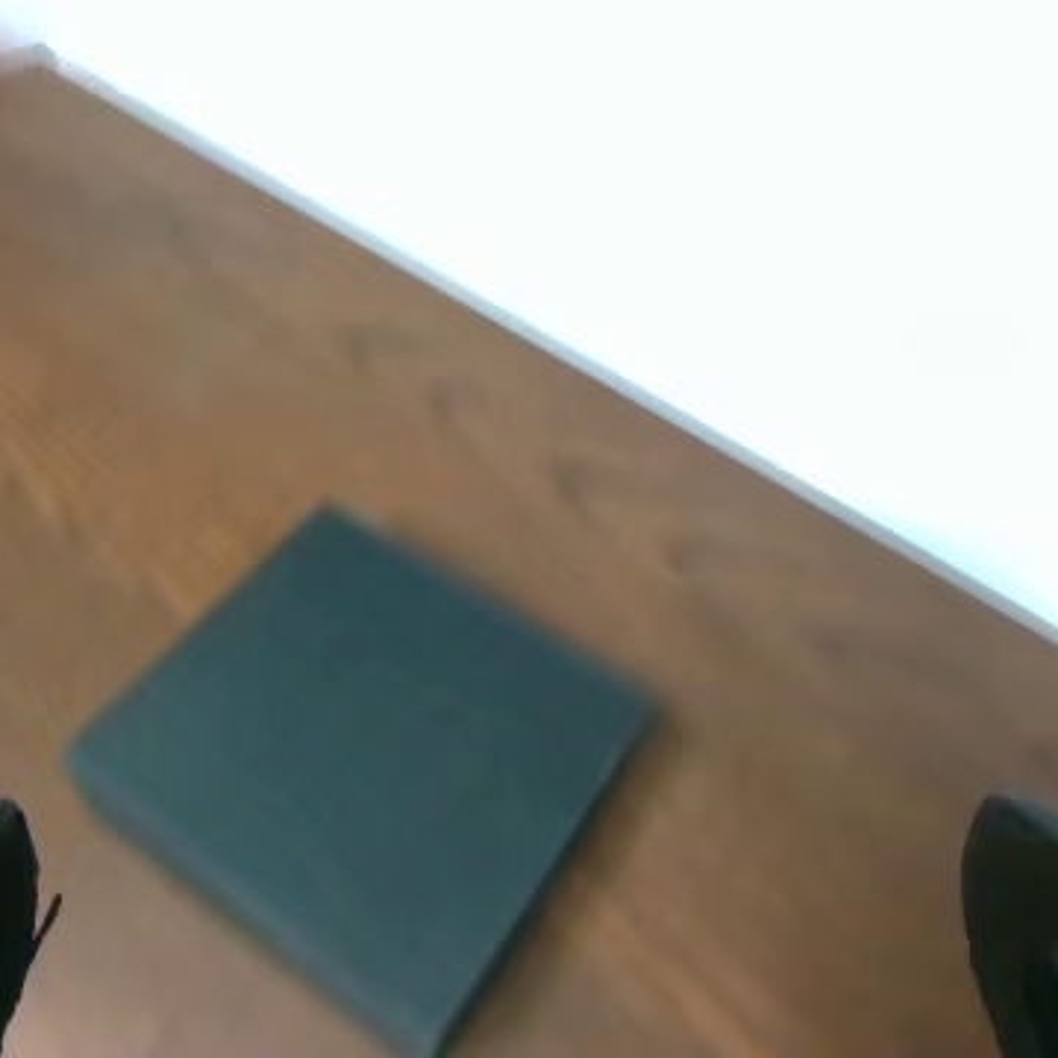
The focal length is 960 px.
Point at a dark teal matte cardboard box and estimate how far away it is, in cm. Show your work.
Location: (354, 762)
Opposite edges: (201, 624), (539, 889)
Span in pixels = √((539 - 201)² + (889 - 624)²) = 429 px
Actual span ≈ 20.0 cm
Depth = focal length · actual span / span in pixels = 960 · 20.0 / 429 = 44.8 cm
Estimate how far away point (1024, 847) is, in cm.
8.5
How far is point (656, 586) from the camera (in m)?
0.604
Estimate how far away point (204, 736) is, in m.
0.425
